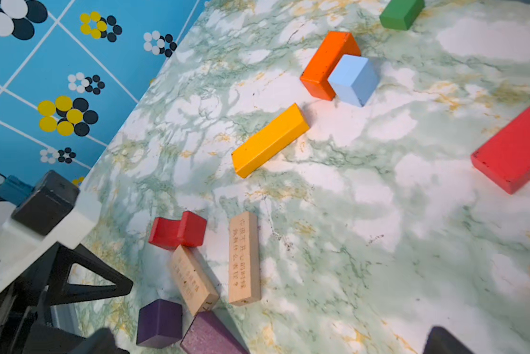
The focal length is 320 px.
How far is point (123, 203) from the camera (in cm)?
47.8
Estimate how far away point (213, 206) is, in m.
0.350
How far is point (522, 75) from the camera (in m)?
0.226
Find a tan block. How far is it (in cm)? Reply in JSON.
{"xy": [242, 226], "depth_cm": 29.3}
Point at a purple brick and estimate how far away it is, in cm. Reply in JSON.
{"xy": [211, 345], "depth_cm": 25.5}
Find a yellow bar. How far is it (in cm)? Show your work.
Position in the image: (261, 147)
Edges: (235, 168), (302, 115)
Apparent span = sqrt((302 - 235)**2 + (168 - 115)**2) = 85 px
Real span ~ 8.6 cm
Distance = focal length * real span / apparent span = 320 * 8.6 / 85 = 32.4 cm
